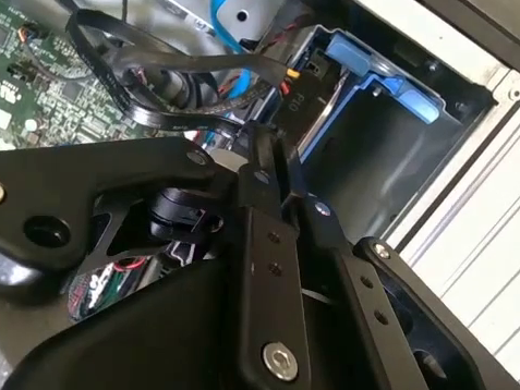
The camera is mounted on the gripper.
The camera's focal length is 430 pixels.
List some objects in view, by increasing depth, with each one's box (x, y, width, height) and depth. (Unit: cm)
1. black cable: [194, 73, 26, 29], 29.5 cm
2. black cable: [190, 83, 14, 26], 30.0 cm

